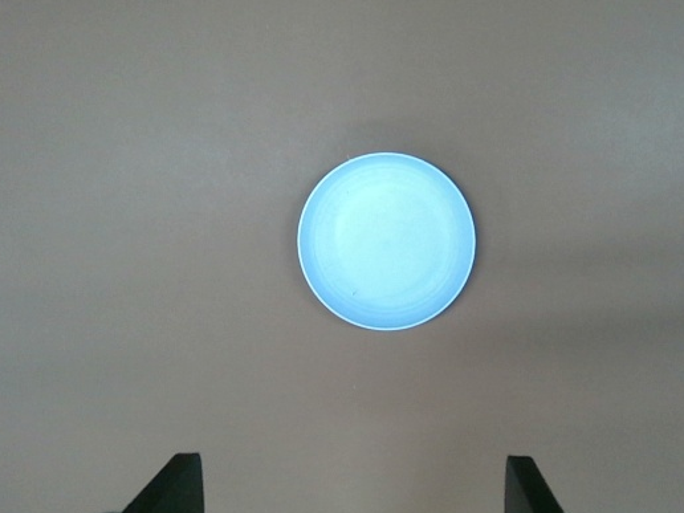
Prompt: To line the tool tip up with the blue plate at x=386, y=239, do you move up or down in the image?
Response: Move the hand up.

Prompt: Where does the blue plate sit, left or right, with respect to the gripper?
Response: Easy: right.

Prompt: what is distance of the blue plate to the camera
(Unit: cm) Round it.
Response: It's 59 centimeters away.

